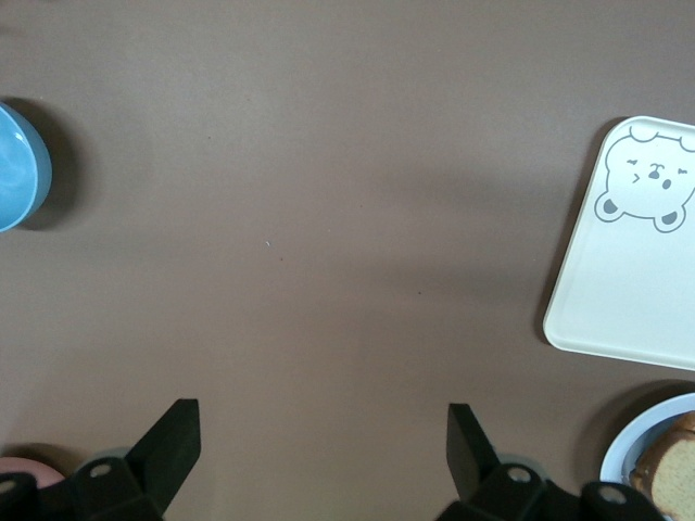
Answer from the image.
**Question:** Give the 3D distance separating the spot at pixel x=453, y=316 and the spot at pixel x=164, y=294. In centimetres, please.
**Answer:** ~33.4 cm

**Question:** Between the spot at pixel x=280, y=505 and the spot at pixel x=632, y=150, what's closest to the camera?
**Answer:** the spot at pixel x=632, y=150

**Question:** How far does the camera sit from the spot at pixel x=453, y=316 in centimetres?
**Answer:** ~49.2 cm

